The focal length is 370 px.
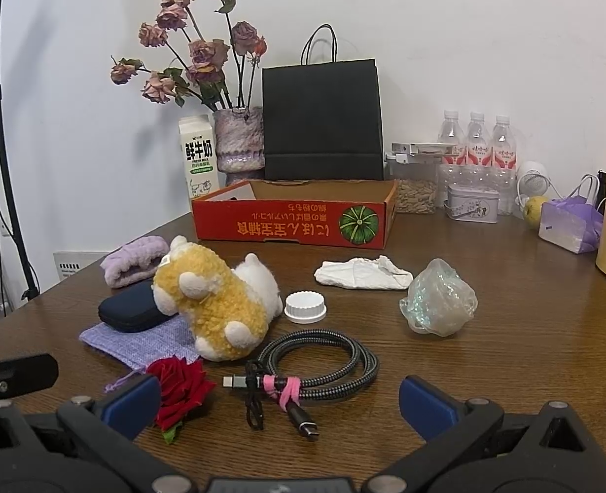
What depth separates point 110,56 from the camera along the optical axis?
0.909 meters

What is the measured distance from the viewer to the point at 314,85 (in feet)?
2.355

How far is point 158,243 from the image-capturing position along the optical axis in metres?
0.471

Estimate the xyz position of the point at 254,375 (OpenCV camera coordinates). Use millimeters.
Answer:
(-32, 85, 230)

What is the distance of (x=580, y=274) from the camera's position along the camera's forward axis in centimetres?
42.2

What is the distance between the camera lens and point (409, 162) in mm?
699

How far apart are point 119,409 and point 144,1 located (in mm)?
1149

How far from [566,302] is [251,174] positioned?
2.197 feet

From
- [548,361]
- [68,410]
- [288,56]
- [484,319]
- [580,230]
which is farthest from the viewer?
[288,56]

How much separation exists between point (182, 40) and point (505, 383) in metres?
1.028

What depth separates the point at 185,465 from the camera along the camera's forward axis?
184 millimetres

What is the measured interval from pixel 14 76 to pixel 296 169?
126.6cm

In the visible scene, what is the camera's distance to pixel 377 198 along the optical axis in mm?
731

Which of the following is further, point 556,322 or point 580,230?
point 580,230

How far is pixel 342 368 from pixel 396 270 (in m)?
0.198

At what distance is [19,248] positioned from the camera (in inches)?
29.36

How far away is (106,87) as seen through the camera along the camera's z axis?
94.5cm

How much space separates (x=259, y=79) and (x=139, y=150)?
41.9 centimetres

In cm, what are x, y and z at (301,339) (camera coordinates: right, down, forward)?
(-0.1, 7.7, 29.8)

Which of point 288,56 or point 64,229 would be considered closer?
point 288,56

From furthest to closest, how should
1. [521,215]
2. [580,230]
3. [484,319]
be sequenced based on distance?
[521,215], [580,230], [484,319]

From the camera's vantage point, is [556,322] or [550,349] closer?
[550,349]

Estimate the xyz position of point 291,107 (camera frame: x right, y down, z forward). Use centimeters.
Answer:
(-2.1, -29.8, 74.7)
